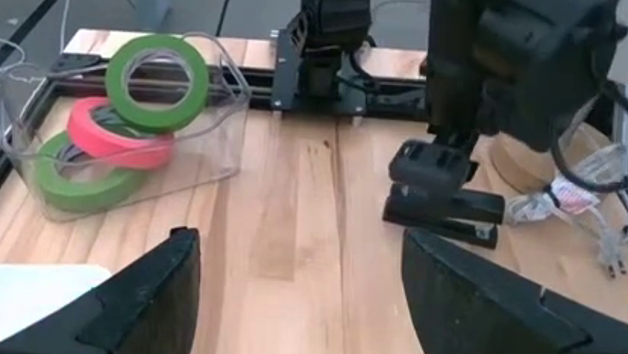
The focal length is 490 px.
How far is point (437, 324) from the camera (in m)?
0.089
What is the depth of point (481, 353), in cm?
7.5
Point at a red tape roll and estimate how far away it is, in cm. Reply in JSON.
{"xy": [132, 149], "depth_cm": 52.1}
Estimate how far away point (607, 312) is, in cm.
46.9
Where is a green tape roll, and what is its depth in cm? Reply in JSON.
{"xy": [157, 119], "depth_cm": 55.7}
